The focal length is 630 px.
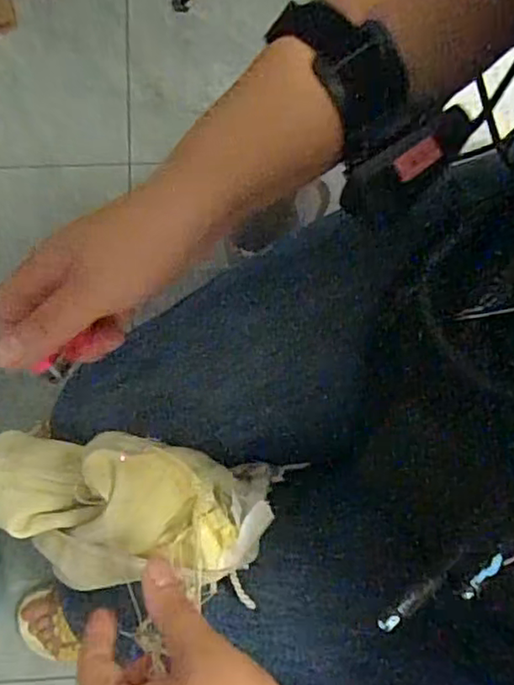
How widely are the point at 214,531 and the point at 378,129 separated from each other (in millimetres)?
230

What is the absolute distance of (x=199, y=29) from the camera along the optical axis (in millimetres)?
1283

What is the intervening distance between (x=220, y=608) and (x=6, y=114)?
1.05 m

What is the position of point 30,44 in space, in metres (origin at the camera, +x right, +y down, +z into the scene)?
(-0.444, -0.580, 1.189)

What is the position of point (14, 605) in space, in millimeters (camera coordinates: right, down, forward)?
(-341, 368, 850)

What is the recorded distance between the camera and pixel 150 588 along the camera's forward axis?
300mm

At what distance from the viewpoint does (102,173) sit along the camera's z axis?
3.587ft

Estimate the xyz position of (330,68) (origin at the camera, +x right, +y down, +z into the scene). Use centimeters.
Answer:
(3.2, -12.5, 29.1)

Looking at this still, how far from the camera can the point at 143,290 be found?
0.29 m

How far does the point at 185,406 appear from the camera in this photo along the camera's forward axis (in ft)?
1.36

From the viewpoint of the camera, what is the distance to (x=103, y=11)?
1224mm

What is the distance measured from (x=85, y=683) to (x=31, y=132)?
1078 mm

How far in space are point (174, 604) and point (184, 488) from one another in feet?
0.23

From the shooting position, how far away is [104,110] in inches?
46.26

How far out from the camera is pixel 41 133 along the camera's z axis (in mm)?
1147

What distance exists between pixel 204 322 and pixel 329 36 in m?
0.18

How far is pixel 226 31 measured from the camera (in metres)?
1.31
